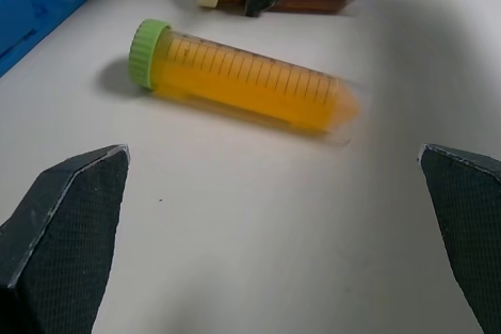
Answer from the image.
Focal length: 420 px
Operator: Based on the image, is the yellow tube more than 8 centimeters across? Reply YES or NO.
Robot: NO
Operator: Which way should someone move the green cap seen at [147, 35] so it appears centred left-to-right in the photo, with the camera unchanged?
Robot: right
